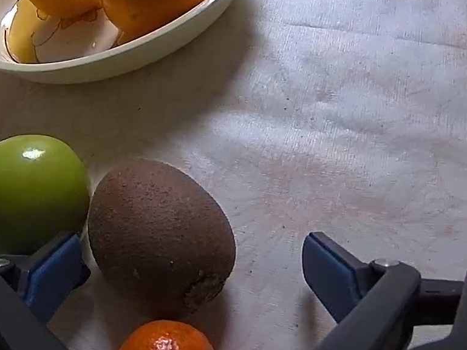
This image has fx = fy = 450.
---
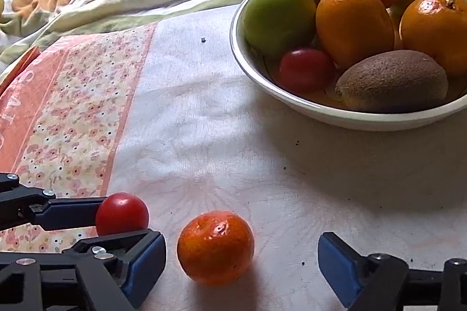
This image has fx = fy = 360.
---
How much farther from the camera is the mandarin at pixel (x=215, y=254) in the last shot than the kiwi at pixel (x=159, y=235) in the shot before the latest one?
2.6 centimeters
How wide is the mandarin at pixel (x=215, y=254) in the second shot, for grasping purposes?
3.9 centimeters
